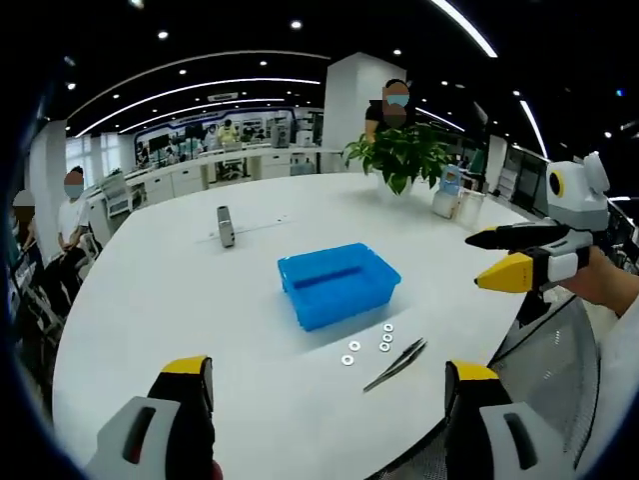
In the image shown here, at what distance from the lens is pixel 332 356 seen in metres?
0.28

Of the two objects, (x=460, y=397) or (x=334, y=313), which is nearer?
(x=460, y=397)

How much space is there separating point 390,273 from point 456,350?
0.18 m

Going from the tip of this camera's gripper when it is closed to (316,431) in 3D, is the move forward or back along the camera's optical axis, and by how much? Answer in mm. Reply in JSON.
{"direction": "forward", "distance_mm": 61}

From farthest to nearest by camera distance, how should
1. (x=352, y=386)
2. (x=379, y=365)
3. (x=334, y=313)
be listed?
(x=334, y=313) > (x=379, y=365) > (x=352, y=386)

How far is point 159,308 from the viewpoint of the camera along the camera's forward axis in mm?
305

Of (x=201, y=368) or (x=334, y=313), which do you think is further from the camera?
(x=334, y=313)

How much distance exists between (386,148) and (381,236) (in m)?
0.36

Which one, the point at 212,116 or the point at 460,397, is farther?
the point at 212,116

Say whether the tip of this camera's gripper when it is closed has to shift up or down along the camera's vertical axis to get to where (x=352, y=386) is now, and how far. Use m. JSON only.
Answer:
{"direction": "down", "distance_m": 0.105}

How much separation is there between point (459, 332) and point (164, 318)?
0.54 meters

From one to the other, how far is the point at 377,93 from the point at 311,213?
283.1 cm

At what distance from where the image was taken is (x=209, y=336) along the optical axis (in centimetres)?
27.7

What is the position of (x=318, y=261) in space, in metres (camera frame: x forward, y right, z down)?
(0.383, -0.024, 0.005)

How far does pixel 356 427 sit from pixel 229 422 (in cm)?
14.9

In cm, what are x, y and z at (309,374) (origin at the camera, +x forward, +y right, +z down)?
(24.6, -2.9, 15.2)

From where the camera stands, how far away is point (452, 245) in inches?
25.46

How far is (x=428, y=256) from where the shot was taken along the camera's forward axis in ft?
1.84

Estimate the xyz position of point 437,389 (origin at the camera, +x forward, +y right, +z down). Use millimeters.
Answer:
(220, 145, 178)

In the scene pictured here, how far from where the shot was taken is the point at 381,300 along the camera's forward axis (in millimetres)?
354

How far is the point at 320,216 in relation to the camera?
789mm

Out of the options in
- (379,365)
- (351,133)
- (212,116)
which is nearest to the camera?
(379,365)

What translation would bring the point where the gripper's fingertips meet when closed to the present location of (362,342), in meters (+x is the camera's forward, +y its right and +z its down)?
(0.184, 0.044, 0.068)

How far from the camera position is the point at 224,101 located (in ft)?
11.74

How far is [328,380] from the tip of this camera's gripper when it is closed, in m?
0.16

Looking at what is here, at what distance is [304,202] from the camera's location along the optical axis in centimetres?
95.8

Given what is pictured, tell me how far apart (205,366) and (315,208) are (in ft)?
2.78
